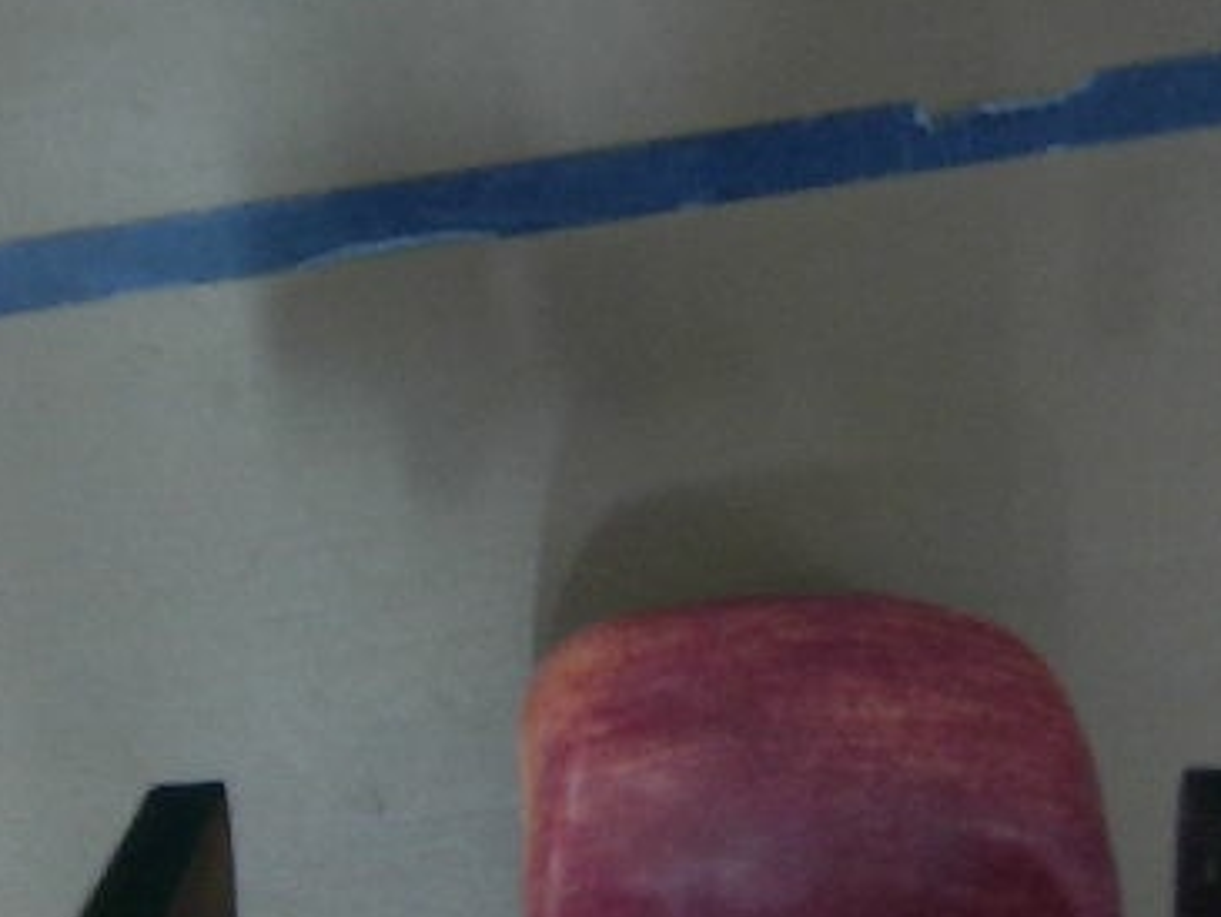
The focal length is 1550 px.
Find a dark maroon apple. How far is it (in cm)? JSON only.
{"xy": [814, 814], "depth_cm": 16.1}
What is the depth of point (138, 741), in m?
0.223
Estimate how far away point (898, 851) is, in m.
0.159
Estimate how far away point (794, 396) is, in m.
0.211
